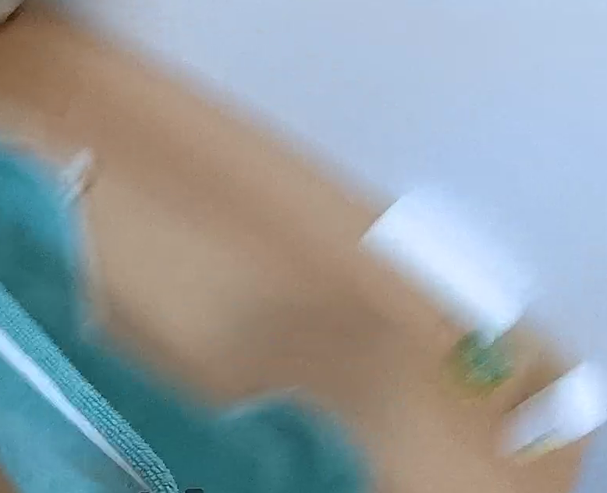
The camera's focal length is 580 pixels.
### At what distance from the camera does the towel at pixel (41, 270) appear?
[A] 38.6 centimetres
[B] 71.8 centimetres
A

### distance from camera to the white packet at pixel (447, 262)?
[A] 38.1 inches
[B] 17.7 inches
B

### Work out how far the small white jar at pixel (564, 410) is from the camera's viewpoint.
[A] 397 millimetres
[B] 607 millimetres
A

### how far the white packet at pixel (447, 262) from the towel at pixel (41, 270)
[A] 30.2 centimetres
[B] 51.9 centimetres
A

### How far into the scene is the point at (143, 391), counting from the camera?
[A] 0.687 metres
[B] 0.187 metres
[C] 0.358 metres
C

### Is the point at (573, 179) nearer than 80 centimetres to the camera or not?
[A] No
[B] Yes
B

